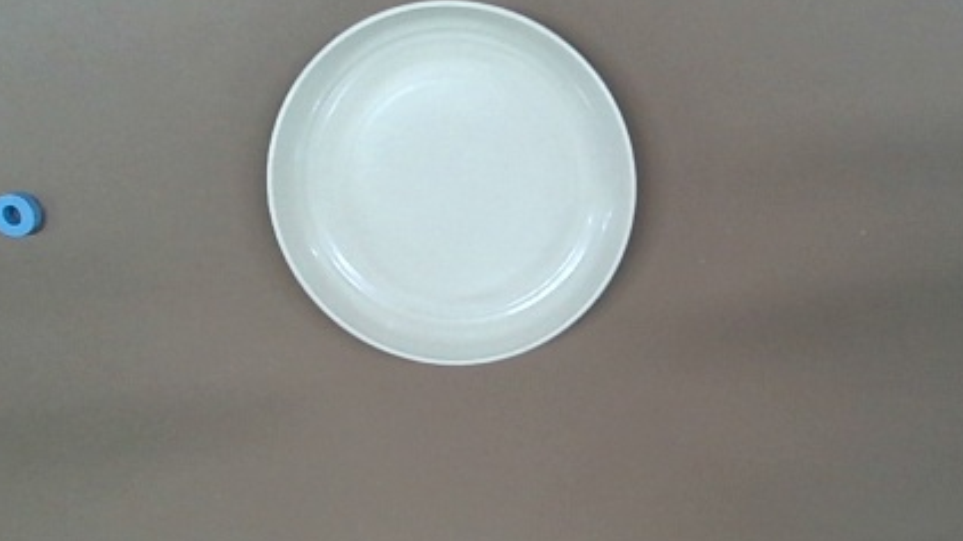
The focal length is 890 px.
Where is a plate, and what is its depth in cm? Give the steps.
Pixel: (455, 160)
Edges: (268, 182), (635, 182)
Apparent span = 635 − 268 = 367 px
True span ≈ 19.8 cm
Distance = focal length × true span / apparent span = 890 × 19.8 / 367 = 48.0 cm
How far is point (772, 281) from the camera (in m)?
0.52
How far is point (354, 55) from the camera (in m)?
0.46
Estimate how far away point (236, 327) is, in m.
0.53
